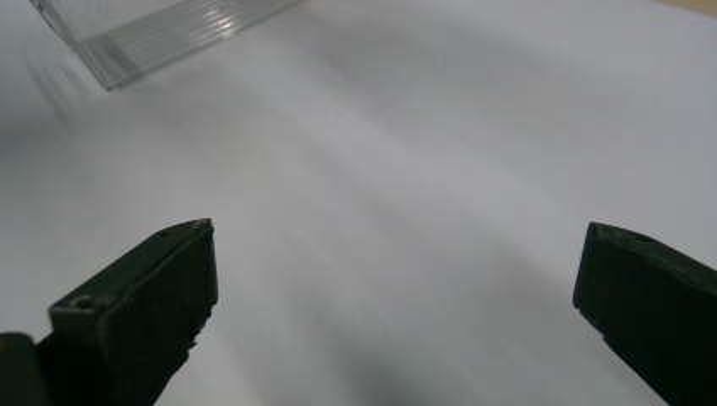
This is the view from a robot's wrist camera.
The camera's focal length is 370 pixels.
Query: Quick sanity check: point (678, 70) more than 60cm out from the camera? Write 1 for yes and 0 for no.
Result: 0
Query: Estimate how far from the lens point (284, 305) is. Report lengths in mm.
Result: 160mm.
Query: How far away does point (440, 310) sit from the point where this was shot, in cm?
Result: 15.3cm.
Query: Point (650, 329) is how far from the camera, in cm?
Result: 7.1cm.
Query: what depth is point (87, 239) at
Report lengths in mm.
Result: 191mm.
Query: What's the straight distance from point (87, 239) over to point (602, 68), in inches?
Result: 12.8in.
